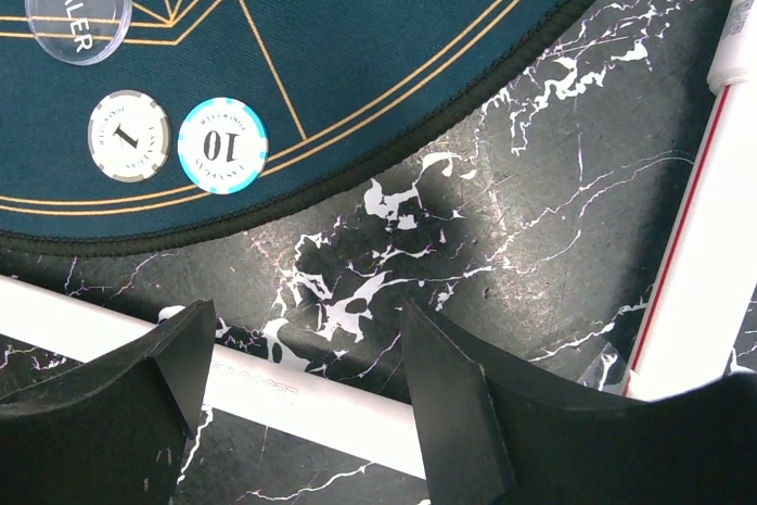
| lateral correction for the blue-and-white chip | left |
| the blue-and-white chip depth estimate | 20.0 centimetres |
